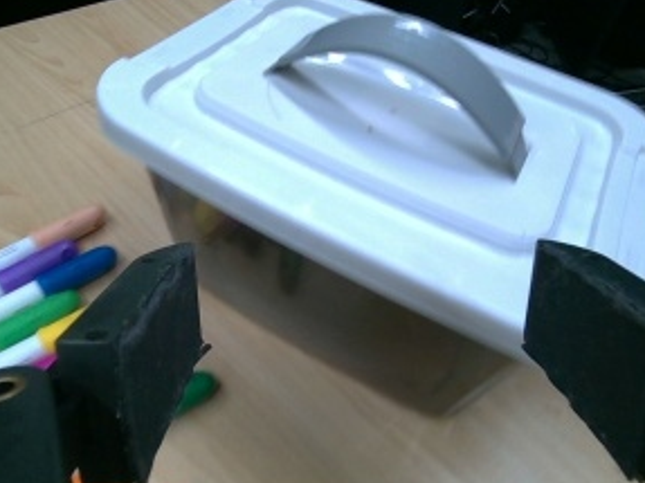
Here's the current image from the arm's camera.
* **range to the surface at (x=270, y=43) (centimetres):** 25.0
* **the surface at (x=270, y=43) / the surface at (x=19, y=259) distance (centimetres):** 19.4
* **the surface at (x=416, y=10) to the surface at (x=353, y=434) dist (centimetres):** 154.0
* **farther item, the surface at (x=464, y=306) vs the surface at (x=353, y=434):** surface at (x=353, y=434)
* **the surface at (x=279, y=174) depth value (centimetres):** 19.3
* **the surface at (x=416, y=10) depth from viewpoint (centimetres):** 152.5
